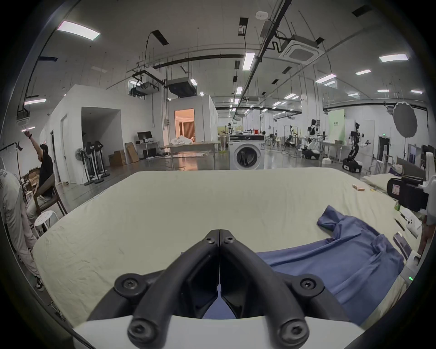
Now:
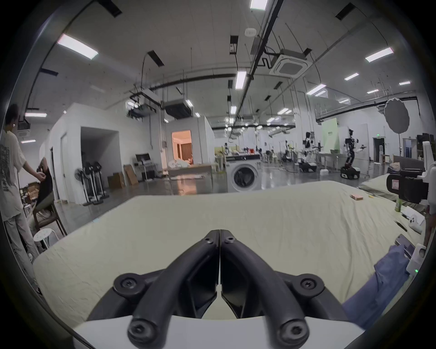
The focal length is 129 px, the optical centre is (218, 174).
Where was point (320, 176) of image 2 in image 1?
[322, 164]
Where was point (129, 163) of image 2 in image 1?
[131, 141]
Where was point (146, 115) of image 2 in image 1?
[149, 94]
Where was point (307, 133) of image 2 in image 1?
[313, 120]
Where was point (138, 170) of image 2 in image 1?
[140, 148]
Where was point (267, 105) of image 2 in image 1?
[274, 88]
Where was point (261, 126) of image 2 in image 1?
[266, 109]
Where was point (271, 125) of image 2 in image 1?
[277, 109]
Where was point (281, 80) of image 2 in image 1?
[290, 65]
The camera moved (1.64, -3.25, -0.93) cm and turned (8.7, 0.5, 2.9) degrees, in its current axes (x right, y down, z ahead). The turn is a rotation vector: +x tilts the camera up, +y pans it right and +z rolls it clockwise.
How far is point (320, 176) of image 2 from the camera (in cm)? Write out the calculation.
In image 1: (322, 164)
Lens distortion: too large to triangulate
Depth ≈ 338.3 cm
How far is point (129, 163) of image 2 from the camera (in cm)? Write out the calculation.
In image 1: (131, 141)
Lens distortion: too large to triangulate
Depth ≈ 484.5 cm
